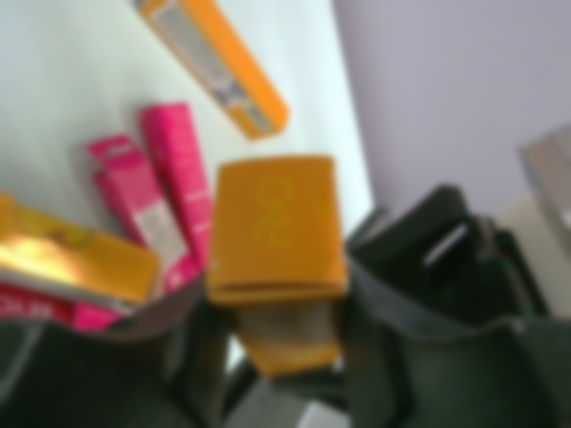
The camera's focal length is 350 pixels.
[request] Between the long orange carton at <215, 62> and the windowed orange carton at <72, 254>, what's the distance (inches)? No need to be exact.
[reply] 9 in
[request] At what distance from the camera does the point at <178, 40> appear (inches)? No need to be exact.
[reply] 13 in
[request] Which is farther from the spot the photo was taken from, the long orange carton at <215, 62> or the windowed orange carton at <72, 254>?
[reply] The long orange carton
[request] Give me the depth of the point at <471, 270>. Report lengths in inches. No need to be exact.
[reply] 6 in
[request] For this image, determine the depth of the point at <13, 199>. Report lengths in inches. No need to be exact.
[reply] 8 in
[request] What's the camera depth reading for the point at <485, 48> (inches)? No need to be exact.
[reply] 25 in
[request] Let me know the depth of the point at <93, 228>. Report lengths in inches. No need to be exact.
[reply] 11 in
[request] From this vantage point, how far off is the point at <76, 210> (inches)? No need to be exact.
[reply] 11 in
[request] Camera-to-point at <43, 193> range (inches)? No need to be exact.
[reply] 10 in
